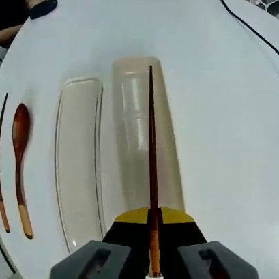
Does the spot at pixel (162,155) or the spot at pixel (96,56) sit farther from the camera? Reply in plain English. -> That would be the spot at pixel (96,56).
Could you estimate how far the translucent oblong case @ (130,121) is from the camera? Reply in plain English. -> Around 146 mm.
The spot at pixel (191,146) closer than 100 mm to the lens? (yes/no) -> no
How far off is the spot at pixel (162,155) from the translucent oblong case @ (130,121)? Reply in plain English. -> Approximately 46 mm.
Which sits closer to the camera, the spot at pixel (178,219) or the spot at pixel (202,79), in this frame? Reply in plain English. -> It looks like the spot at pixel (178,219) is nearer.
